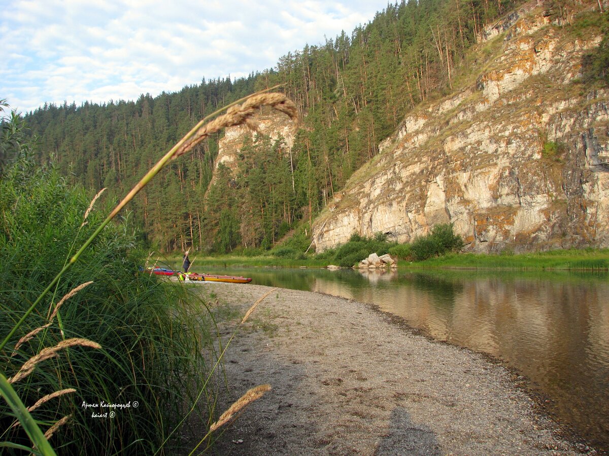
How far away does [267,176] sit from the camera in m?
68.6

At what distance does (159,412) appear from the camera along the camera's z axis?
149 inches

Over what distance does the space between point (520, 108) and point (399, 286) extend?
84.3ft

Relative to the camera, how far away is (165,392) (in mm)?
4234

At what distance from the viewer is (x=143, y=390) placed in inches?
155

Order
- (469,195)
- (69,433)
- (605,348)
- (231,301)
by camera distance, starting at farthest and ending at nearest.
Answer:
(469,195) → (231,301) → (605,348) → (69,433)

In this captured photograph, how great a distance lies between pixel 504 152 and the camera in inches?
1449

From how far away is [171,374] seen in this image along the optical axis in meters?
4.20

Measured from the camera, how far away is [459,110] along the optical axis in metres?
44.2

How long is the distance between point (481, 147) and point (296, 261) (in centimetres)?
2623

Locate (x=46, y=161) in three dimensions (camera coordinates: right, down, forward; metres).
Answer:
(-5.89, -1.51, 8.74)

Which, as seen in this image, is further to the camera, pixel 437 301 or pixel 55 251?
pixel 437 301

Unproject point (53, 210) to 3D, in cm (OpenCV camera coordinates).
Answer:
(-355, -25, 541)

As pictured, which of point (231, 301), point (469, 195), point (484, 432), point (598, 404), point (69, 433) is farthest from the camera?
point (469, 195)

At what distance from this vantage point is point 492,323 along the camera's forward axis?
13758 mm

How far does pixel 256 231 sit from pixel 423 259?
3490 cm

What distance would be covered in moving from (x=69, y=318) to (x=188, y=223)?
217 feet

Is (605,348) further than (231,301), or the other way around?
(231,301)

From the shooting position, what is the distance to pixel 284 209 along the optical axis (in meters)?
66.6

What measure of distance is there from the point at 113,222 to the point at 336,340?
701 cm

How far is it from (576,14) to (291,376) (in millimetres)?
51932

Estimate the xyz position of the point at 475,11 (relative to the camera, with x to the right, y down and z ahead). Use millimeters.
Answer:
(25228, -31956, 56375)
